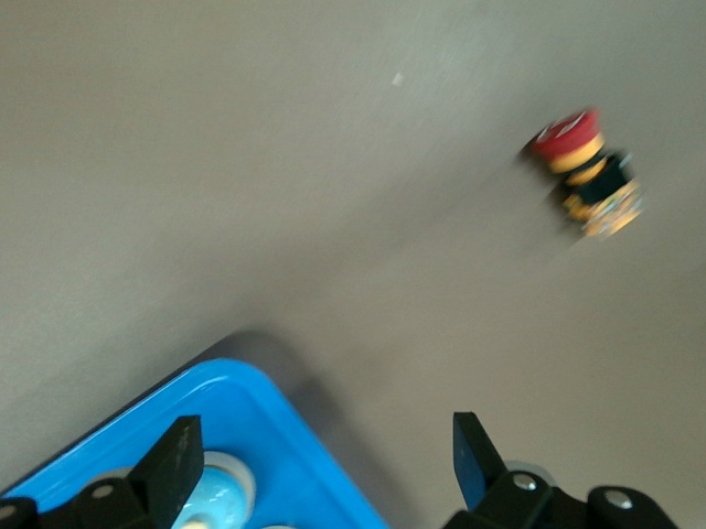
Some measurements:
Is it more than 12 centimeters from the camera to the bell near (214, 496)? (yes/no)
yes
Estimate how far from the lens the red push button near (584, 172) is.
around 27.0 centimeters
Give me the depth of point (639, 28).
around 28.2 centimeters
